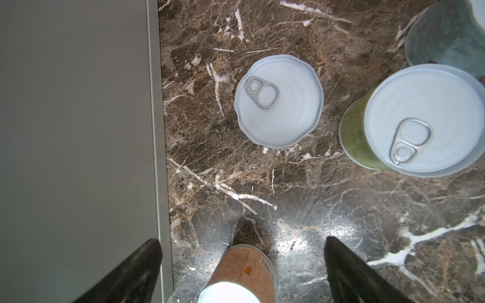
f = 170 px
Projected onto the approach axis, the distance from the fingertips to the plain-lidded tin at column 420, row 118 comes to 5.7 cm.
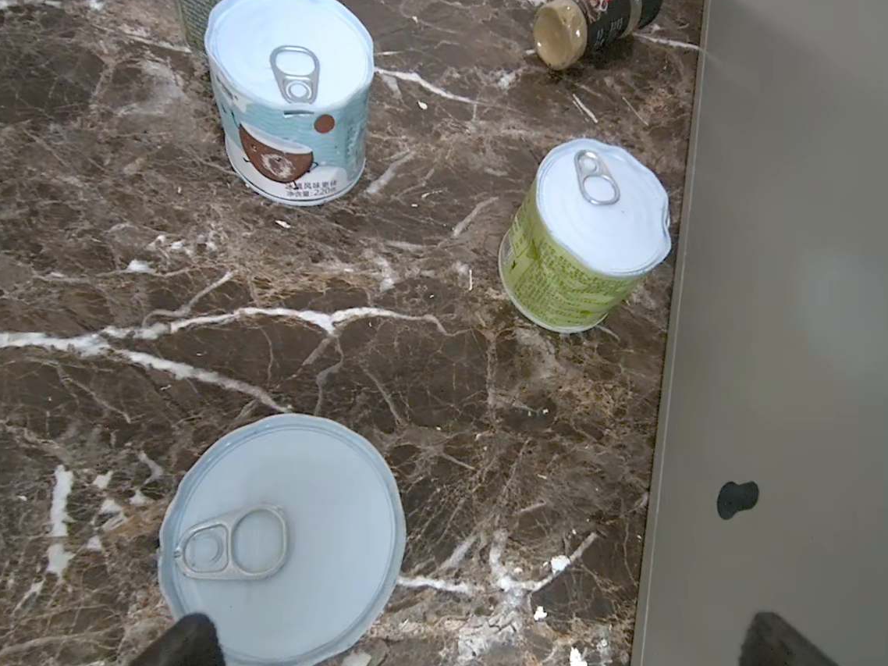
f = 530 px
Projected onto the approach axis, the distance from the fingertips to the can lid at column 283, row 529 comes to 6.7 cm.
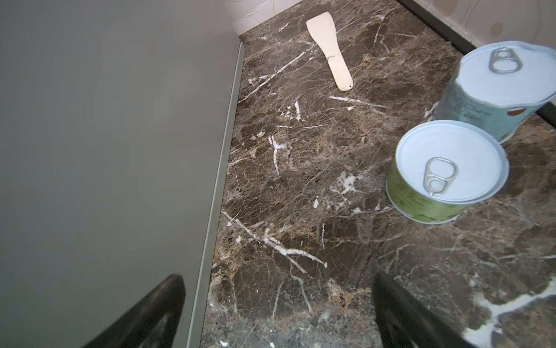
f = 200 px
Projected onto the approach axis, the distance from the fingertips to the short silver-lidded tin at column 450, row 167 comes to 8.5 cm.
